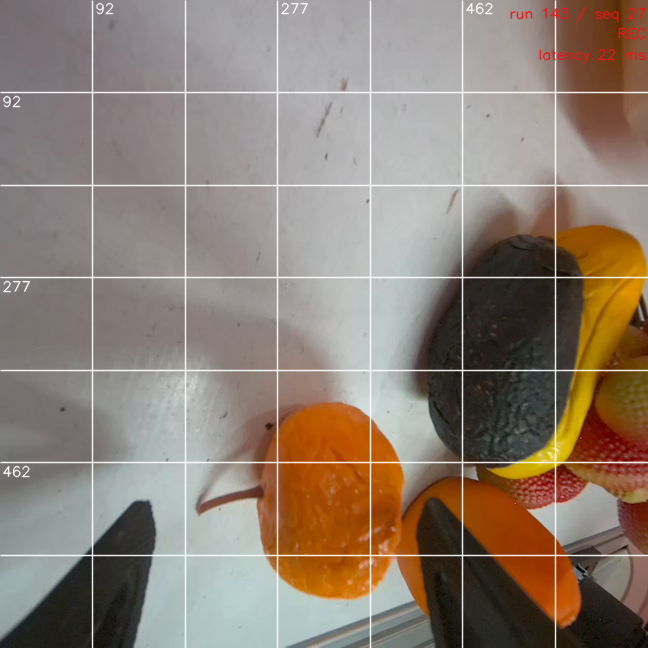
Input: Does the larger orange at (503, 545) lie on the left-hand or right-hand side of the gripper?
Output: right
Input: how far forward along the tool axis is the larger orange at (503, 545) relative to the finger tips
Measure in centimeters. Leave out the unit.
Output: 4
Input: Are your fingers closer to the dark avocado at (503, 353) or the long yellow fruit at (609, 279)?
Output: dark avocado
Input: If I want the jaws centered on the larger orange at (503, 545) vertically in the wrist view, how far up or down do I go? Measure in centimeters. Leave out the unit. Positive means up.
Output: -7
